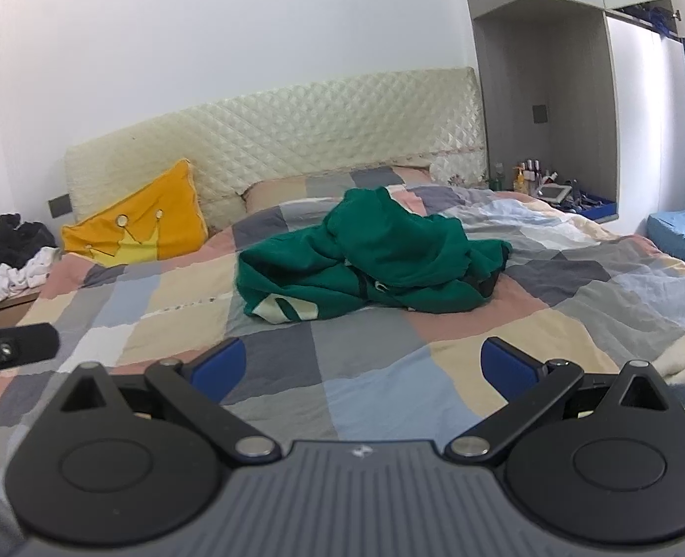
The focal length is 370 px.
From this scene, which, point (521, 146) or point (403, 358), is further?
point (521, 146)

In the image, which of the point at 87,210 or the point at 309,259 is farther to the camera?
the point at 87,210

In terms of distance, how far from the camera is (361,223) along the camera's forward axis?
710 mm

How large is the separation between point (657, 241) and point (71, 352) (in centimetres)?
216.8

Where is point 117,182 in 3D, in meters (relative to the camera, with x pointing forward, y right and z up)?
(1.263, -0.939, 0.377)

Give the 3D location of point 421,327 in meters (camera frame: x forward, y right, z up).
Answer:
(0.600, 0.132, -0.082)

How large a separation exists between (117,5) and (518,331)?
6.243 feet

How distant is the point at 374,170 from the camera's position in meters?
1.376

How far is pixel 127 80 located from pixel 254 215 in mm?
921

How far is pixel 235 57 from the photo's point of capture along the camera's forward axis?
125.4 centimetres

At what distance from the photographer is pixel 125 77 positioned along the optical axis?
46.98 inches

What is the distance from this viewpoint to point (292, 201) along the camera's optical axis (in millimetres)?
1143

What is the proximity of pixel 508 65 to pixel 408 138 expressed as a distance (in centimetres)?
65.9

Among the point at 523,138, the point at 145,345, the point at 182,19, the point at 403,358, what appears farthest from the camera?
the point at 523,138

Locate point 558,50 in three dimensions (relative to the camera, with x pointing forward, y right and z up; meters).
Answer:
(1.233, 1.003, 1.058)

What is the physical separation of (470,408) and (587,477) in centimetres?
39.7

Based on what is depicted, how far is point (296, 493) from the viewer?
0.048 meters

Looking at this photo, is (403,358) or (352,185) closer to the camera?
(403,358)

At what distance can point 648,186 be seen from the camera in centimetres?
121.7

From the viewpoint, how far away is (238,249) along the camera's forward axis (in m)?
1.069

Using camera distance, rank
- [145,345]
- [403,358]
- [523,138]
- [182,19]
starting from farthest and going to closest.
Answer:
1. [523,138]
2. [182,19]
3. [145,345]
4. [403,358]

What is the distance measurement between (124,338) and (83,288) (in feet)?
1.529

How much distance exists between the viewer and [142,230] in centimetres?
118.1
